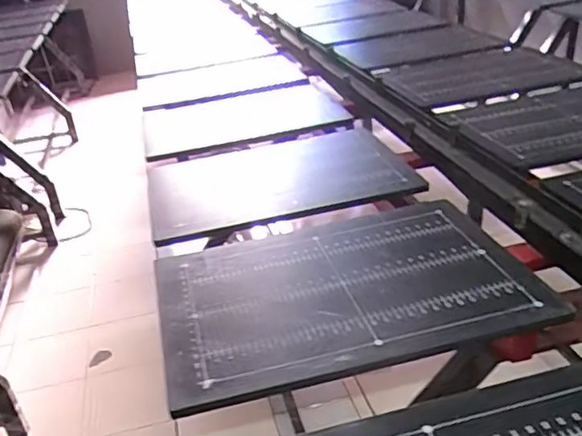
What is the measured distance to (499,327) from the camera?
856 mm

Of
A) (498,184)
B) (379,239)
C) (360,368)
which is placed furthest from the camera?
(498,184)

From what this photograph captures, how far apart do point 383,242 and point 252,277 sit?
264mm

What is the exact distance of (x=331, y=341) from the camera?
2.841 ft

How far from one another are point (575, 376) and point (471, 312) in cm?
17.3

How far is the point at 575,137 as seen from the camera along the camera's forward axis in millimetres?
1450

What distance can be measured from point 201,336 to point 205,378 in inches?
3.82

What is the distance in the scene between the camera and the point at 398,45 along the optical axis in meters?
2.78

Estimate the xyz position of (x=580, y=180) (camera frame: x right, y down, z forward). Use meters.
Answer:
(0.604, -0.078, 1.247)

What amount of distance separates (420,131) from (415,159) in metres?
0.08

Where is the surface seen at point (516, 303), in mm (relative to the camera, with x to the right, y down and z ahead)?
(344, 131, 900)

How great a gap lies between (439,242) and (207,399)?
20.66 inches

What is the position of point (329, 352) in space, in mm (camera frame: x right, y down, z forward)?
(55, 196, 841)

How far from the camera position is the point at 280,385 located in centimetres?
80.2

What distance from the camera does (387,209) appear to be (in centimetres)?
124.3

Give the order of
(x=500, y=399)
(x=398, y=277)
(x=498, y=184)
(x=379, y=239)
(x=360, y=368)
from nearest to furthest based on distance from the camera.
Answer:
1. (x=500, y=399)
2. (x=360, y=368)
3. (x=398, y=277)
4. (x=379, y=239)
5. (x=498, y=184)

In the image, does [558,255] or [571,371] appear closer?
[571,371]

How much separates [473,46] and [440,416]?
2.19 meters

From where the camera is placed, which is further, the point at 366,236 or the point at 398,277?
the point at 366,236

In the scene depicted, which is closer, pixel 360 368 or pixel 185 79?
pixel 360 368

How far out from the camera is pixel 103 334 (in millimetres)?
2520

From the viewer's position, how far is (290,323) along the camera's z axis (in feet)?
2.96

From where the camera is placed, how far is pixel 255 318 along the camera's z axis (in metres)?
0.94
